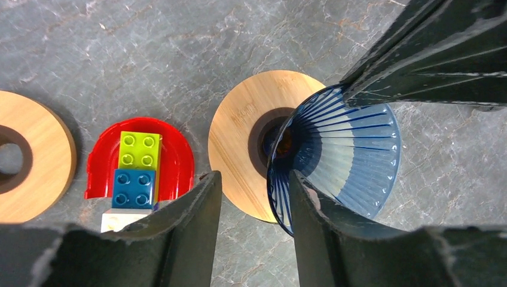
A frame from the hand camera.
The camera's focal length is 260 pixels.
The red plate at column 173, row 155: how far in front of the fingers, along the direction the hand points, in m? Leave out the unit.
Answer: 0.072
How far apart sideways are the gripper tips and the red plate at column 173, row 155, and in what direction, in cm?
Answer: 7.9 to the left
